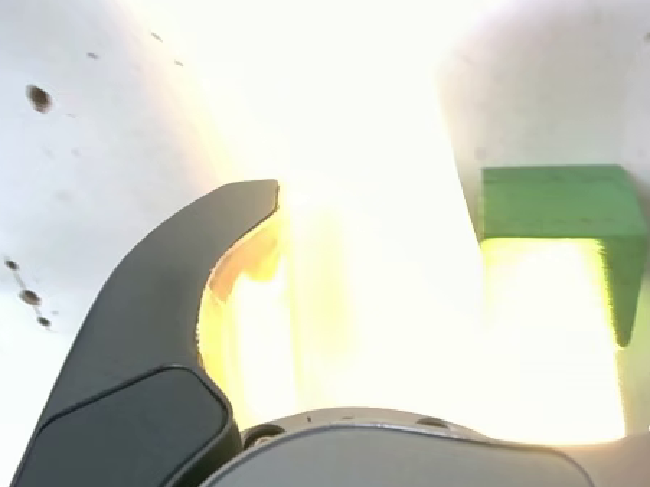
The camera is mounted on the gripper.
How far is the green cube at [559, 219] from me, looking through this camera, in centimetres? 15.9 centimetres
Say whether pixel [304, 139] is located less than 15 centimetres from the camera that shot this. no
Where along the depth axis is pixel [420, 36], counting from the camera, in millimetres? 167 millimetres
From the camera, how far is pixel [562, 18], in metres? 0.157 metres
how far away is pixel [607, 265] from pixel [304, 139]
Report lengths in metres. 0.101 metres
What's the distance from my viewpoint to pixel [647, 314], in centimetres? 20.3 centimetres
